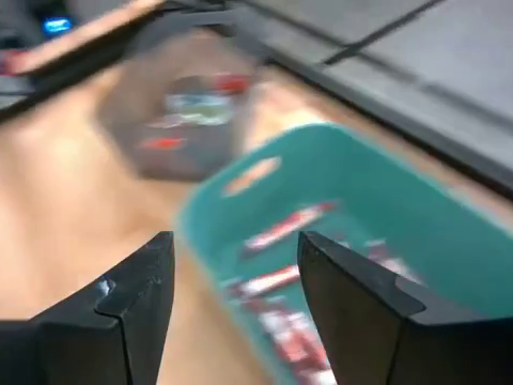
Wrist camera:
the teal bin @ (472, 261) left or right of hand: right
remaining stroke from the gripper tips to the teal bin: 3 inches
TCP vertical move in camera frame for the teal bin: down
